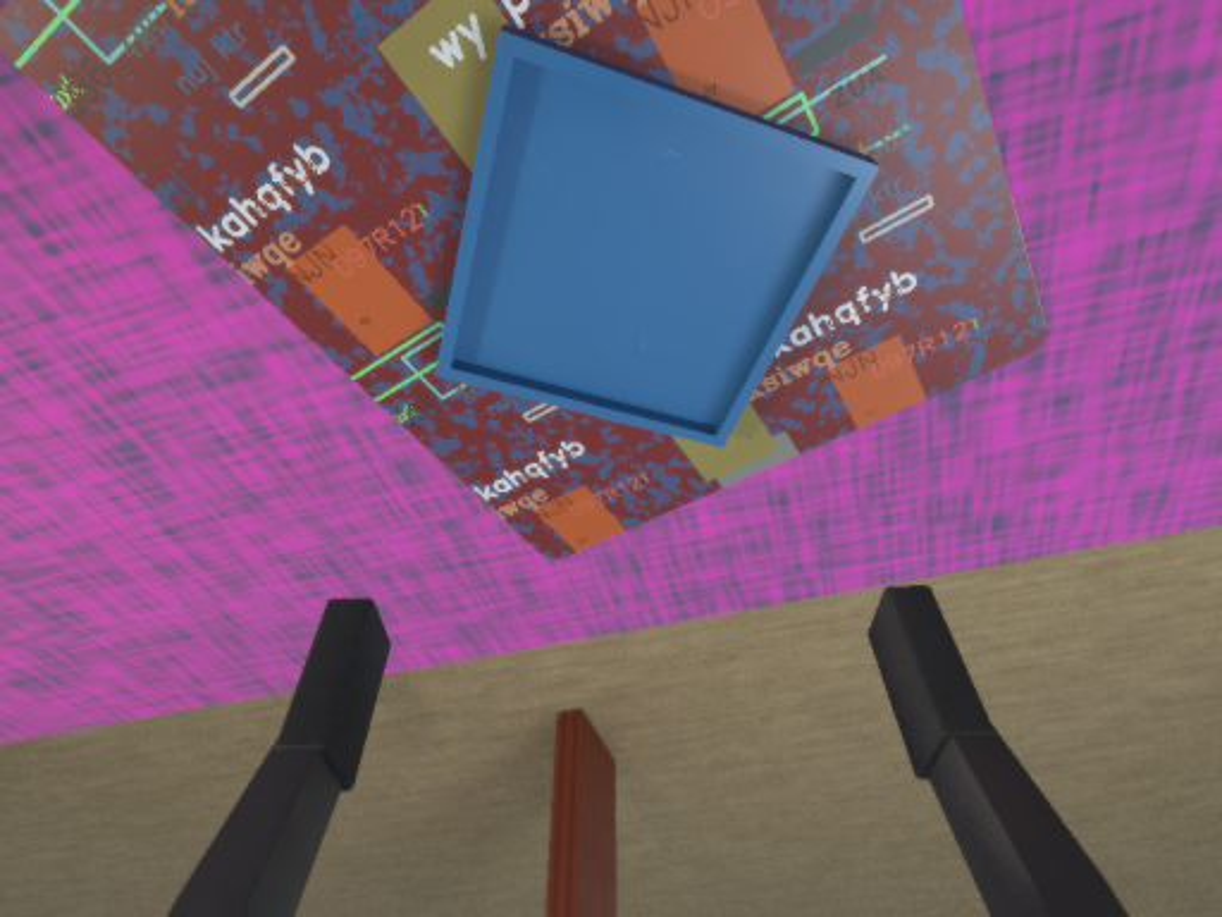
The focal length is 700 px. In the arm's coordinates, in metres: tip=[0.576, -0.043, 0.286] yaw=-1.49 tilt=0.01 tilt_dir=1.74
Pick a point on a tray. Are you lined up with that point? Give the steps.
Tray: pixel (636, 242)
Where the gripper would land: (618, 236)
Error right in the image ≈ 0.007 m
Error up in the image ≈ -0.003 m
Image right, in the arm's axes = (cos(yaw), sin(yaw)) = (cos(-1.49), sin(-1.49)) = (0.081, -0.997)
Image up, in the arm's axes = (-sin(yaw), cos(yaw)) = (0.997, 0.081)
Move = error right · image right + error up · image up = 0.007 · (0.081, -0.997) + (-0.003) · (0.997, 0.081) = (-0.002, -0.007) m
Goal = tip + move = (0.576, -0.043) + (-0.002, -0.007) = (0.574, -0.050) m
Length of the move = √((-0.002)² + (-0.007)²) = 0.007 m
Lined up (within 0.02 m)? 0.007 < 0.02, so yes
